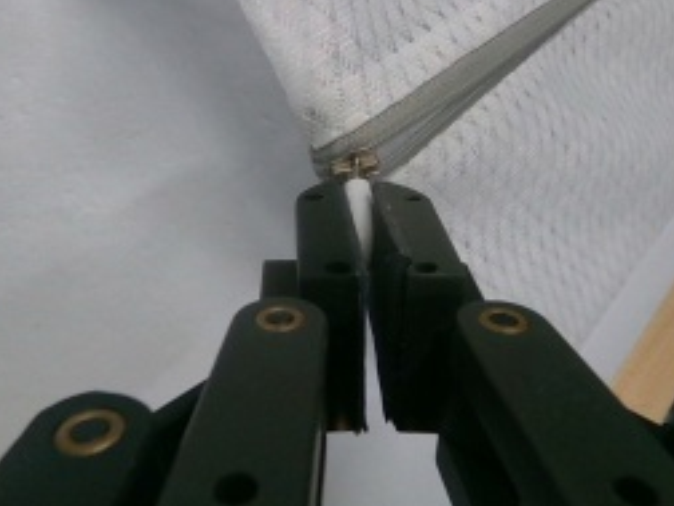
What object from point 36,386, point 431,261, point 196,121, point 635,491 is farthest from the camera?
point 196,121

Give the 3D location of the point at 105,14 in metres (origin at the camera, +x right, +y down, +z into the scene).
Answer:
(-0.066, -0.068, 0.161)

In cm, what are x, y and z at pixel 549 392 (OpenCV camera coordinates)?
(2.3, 1.5, 6.4)

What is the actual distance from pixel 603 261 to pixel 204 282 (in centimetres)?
13.8

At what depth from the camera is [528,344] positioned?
0.072 m

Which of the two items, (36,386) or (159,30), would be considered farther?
(159,30)

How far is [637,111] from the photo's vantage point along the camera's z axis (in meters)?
0.226

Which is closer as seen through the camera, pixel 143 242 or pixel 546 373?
pixel 546 373

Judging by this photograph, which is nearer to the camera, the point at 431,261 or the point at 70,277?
the point at 431,261

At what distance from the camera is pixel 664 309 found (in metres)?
0.219

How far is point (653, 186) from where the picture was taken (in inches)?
8.82

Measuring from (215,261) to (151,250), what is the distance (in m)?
0.017

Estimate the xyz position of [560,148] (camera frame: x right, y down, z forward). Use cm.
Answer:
(7.6, -3.6, 20.0)

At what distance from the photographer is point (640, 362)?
208mm

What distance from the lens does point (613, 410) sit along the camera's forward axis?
0.061 m

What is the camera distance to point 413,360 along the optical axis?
3.36 inches

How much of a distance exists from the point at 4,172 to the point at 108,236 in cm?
2.9

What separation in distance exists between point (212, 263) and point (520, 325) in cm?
9.6

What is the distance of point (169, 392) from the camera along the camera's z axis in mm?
140

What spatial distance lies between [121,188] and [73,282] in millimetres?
28

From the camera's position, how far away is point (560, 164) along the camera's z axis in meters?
0.199

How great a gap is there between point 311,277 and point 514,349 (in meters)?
0.031

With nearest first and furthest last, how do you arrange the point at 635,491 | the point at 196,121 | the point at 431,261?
the point at 635,491 → the point at 431,261 → the point at 196,121
